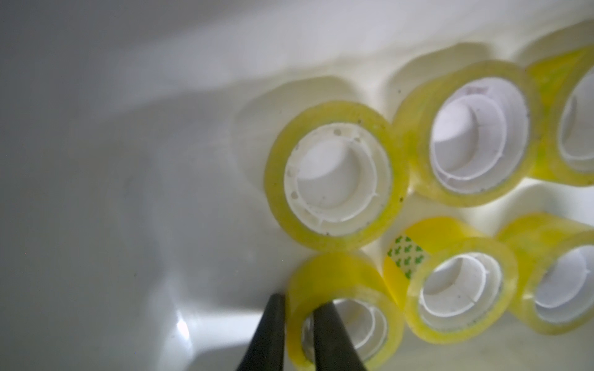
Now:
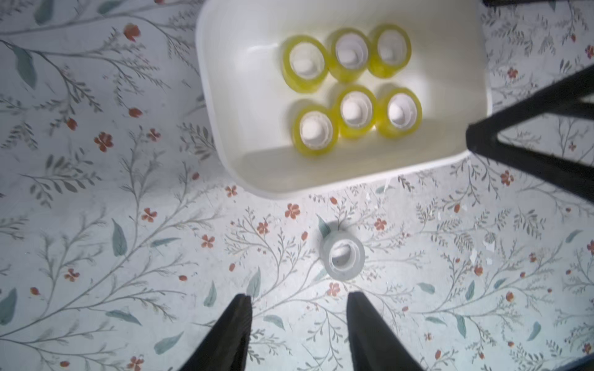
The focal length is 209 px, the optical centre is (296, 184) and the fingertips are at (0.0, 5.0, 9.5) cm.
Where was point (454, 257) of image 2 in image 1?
out of view
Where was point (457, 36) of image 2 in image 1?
out of view
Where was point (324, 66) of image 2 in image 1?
[389, 182]
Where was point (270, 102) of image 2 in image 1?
[238, 275]
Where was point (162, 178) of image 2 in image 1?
out of view
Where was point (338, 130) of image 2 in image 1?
[400, 329]
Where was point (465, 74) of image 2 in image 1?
out of view
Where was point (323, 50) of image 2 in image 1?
[386, 134]
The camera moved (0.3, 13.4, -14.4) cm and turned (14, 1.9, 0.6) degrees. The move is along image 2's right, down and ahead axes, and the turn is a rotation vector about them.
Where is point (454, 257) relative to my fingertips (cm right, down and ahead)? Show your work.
Match in image 1: out of view, so can't triangulate
Depth by eye ≈ 25.7 cm
Right of the camera ≈ 19.6 cm
Down from the camera ≈ 8.4 cm
Offset = (right, down, depth) - fingertips = (19.6, 8.4, 25.7) - (0.0, 5.0, 9.5) = (19.6, 3.4, 16.2) cm
Would closing now pinch that exact spot? no
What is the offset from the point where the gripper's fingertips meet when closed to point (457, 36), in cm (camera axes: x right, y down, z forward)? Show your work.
Match in image 1: out of view, so can't triangulate
Depth by eye ≈ 19.6 cm
Right of the camera ≈ 15.2 cm
Down from the camera ≈ -13.2 cm
Offset = (right, down, depth) - fingertips = (15.2, -13.2, 19.6) - (0.0, 5.0, 9.5) = (15.2, -18.2, 10.1) cm
Would closing now pinch that exact spot? no
